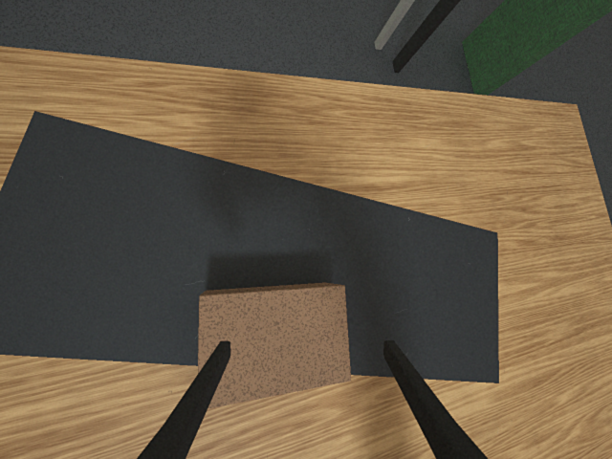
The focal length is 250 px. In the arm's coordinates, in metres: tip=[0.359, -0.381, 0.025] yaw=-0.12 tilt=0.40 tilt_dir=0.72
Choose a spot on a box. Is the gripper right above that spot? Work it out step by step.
Box: pixel (275, 338)
Spot straight below the gripper: (279, 319)
Error right in the image ~ -0.003 m
Error up in the image ~ -0.016 m
Image right, in the arm's axes = (cos(yaw), sin(yaw)) = (cos(-0.12), sin(-0.12)) = (0.993, -0.120)
Image up, in the arm's axes = (-sin(yaw), cos(yaw)) = (0.120, 0.993)
Move = error right * image right + error up * image up = -0.003 * (0.993, -0.120) + (-0.016) * (0.120, 0.993) = (-0.005, -0.016) m
Target = tip + move = (0.359, -0.381) + (-0.005, -0.016) = (0.354, -0.397) m
Distance to move = sqrt((-0.005)**2 + (-0.016)**2) = 0.017 m
Lined up (within 0.02 m)? 0.017 < 0.02, so yes
